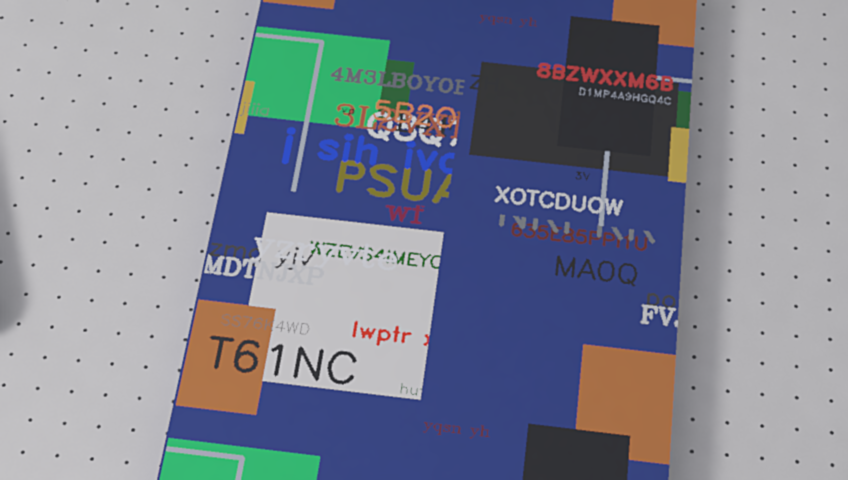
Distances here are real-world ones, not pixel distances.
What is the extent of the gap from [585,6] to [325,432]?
0.163m

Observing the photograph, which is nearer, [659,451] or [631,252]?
[659,451]

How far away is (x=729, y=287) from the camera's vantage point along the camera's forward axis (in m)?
0.491

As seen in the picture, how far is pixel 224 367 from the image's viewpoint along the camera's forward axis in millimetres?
467

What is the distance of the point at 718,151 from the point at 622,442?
0.106m

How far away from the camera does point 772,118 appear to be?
520 mm

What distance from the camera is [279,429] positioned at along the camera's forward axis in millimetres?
458

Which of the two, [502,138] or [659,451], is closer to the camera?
[659,451]

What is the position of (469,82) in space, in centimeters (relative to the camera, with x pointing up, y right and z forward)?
(4.8, 1.4, 51.4)

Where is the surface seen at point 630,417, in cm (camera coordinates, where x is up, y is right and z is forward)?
(-4.8, 5.6, 46.0)

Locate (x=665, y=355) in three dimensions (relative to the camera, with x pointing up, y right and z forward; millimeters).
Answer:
(-32, 67, 469)

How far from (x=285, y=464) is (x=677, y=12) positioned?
19.0cm

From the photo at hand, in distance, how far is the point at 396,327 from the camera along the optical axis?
47.3 centimetres

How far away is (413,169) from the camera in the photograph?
0.498 metres

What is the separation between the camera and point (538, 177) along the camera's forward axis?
497 millimetres

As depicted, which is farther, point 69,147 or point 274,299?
point 69,147

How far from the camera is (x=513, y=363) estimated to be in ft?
1.534

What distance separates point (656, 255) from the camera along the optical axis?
1.590 ft

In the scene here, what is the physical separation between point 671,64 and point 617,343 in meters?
0.097

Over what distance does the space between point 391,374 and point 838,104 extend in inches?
6.62

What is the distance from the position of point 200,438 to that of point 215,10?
0.496 feet
